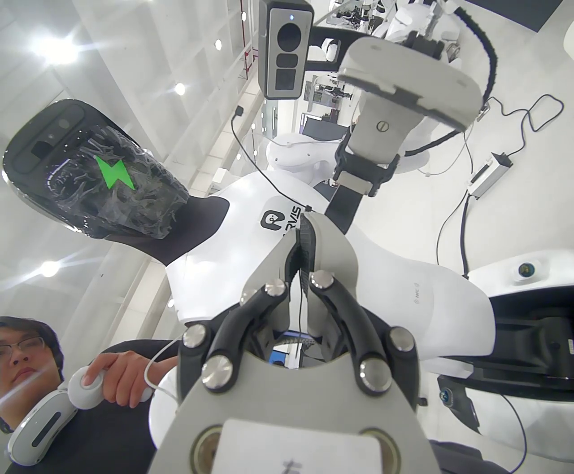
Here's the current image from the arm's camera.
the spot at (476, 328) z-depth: 41.0 cm
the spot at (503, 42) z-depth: 144.7 cm
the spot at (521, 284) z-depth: 64.4 cm
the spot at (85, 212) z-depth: 26.4 cm
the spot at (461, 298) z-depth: 42.4 cm
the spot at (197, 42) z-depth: 390.4 cm
